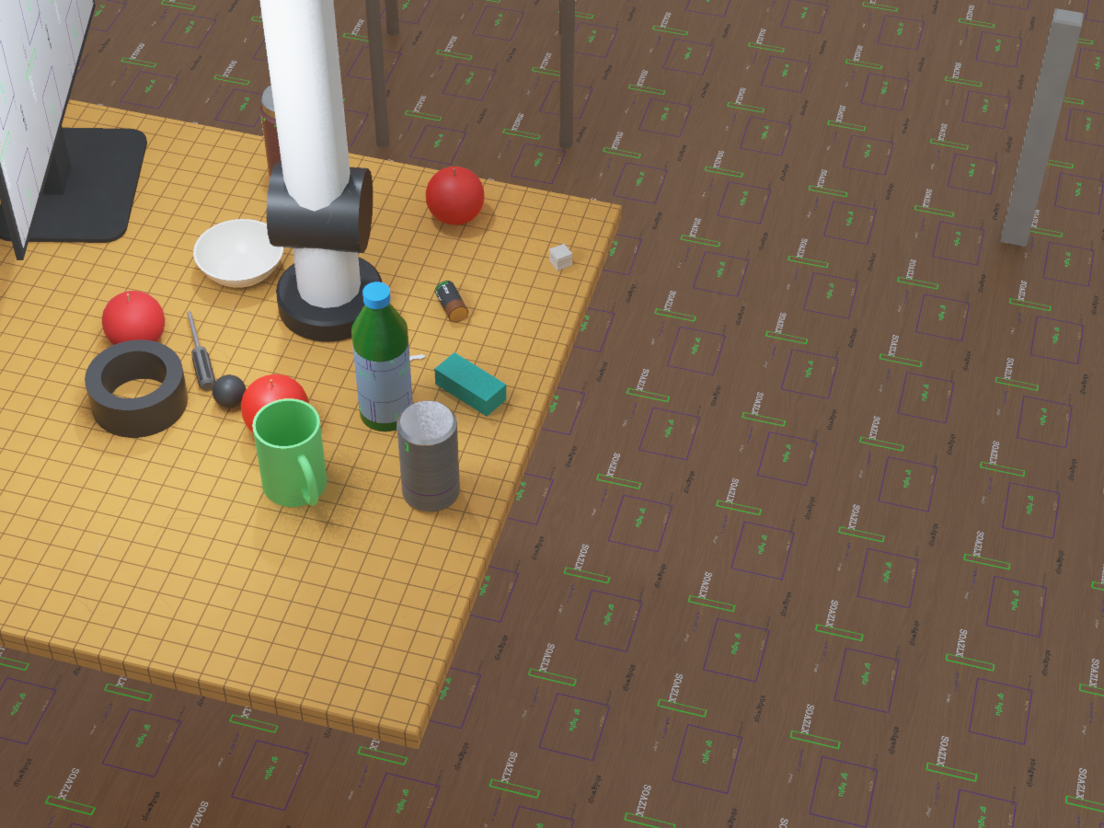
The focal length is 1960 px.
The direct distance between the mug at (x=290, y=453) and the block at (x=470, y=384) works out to 0.26 meters.
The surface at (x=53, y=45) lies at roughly 2.46 meters from the camera.
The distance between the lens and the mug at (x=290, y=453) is 2.15 meters.
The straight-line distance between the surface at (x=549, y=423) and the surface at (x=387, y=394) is 1.31 meters.
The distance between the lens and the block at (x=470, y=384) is 2.32 meters.
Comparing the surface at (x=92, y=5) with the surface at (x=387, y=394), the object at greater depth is the surface at (x=92, y=5).
